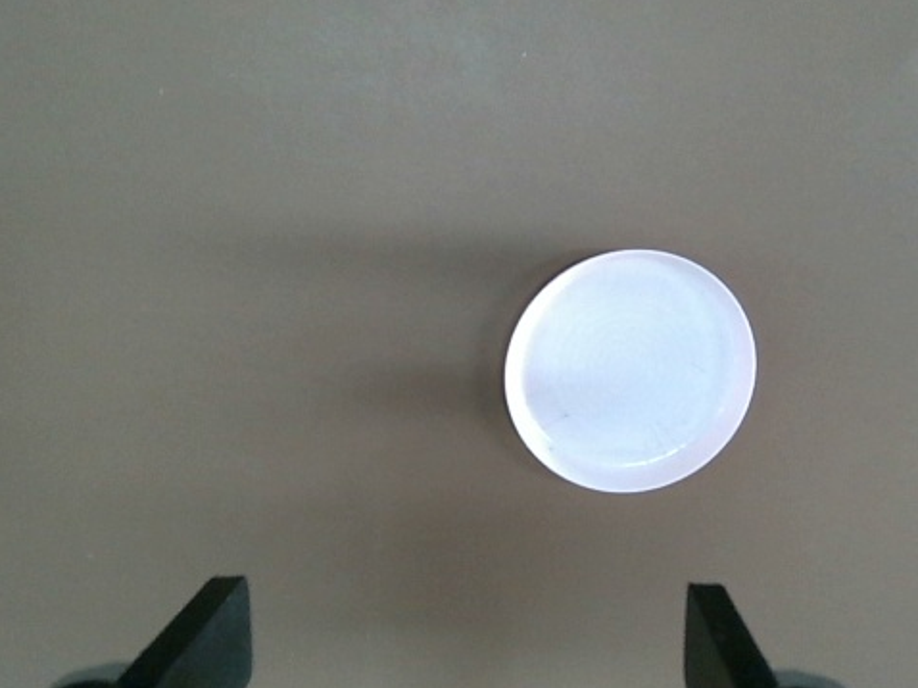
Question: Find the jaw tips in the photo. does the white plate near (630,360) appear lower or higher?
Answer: The white plate near (630,360) is higher in the photo.

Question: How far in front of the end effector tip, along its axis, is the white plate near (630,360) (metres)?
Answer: Looks like 0.389 m.

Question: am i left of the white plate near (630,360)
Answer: yes

